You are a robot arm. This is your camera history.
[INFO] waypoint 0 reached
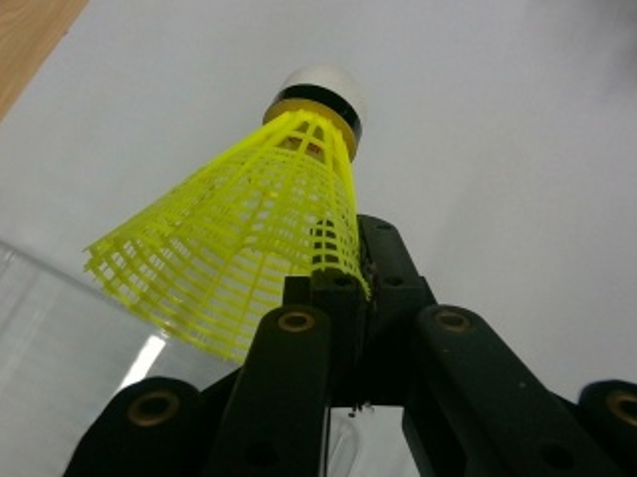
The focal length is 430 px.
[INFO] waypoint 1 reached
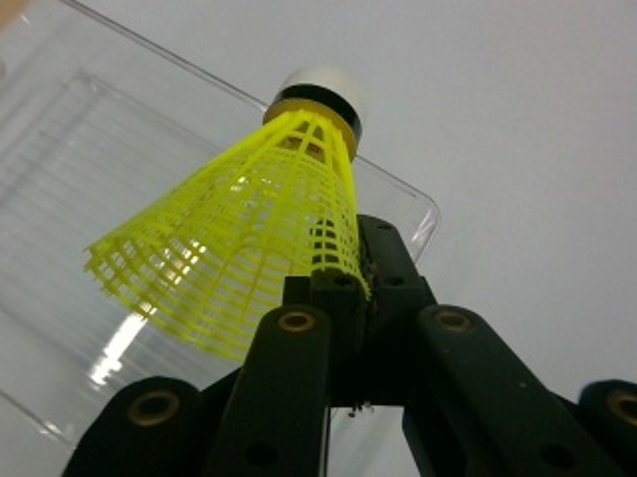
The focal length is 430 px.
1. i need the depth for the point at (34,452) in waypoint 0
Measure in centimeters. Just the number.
25
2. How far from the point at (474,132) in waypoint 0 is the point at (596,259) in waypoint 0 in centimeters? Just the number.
11
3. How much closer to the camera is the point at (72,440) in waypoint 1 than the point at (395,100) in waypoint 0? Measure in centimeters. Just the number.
8
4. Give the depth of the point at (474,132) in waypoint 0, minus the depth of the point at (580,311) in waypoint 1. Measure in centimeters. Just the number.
5
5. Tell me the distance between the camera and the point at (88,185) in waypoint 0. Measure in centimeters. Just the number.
29
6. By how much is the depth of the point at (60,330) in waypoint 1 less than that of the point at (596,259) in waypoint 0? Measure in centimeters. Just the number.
4
